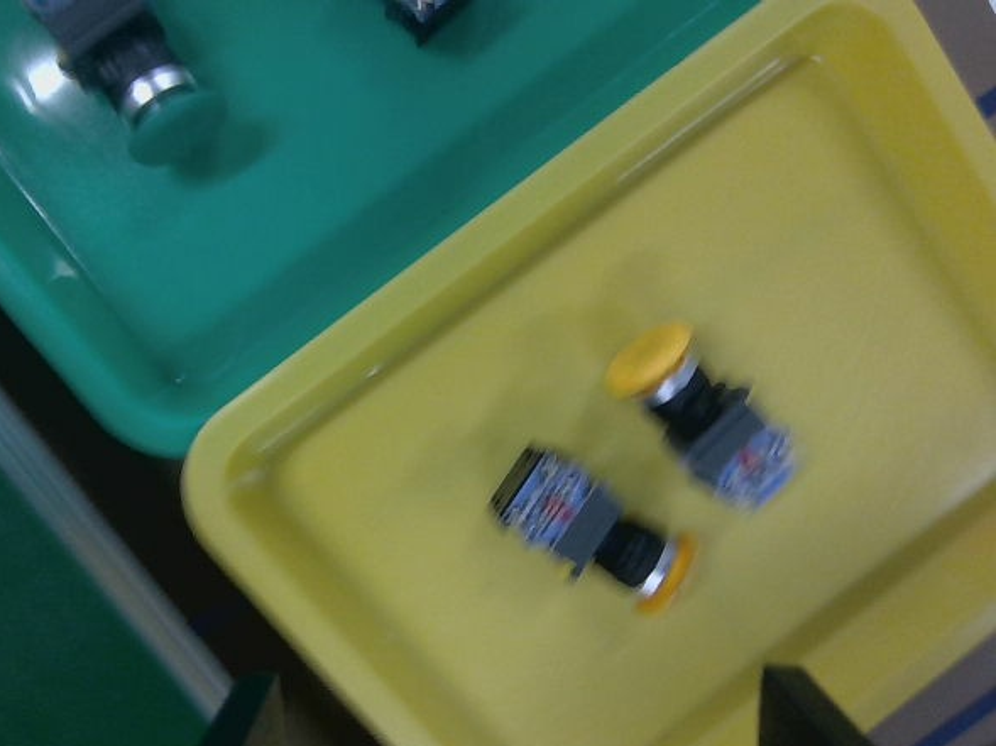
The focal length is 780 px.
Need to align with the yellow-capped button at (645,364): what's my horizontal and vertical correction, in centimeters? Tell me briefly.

Go 6 cm right and 6 cm up.

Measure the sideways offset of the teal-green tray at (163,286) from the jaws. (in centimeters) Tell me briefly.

Estimate: 13 cm left.

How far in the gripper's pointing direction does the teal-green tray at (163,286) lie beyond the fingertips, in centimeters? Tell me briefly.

15 cm ahead.

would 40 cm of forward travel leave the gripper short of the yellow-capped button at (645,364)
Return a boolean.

false

